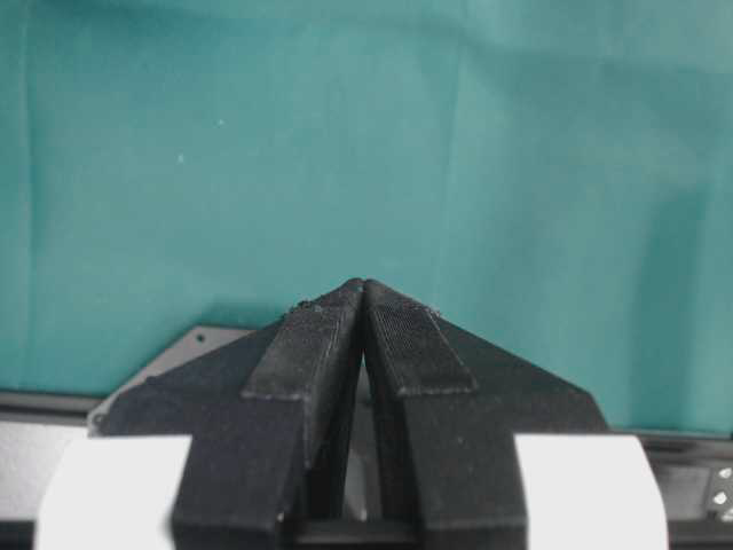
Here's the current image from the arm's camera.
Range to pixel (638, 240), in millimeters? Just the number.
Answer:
450
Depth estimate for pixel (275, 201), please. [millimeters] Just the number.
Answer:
430
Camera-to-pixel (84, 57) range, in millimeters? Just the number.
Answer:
407
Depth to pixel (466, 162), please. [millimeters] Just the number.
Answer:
433
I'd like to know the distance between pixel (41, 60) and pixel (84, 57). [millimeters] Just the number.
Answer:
24
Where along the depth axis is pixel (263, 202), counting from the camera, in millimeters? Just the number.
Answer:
430
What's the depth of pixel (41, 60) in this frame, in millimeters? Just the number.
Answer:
406
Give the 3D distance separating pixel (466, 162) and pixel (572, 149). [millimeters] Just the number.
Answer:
64
